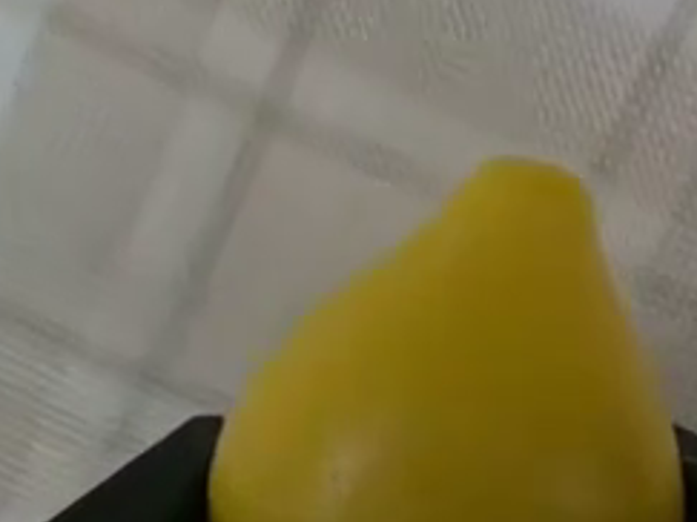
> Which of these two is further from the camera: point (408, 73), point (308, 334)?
point (408, 73)
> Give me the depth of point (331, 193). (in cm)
about 11.0 centimetres
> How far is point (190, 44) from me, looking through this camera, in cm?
about 10.7 centimetres
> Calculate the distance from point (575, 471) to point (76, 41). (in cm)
about 7.2 centimetres
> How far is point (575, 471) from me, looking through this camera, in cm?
about 7.7 centimetres
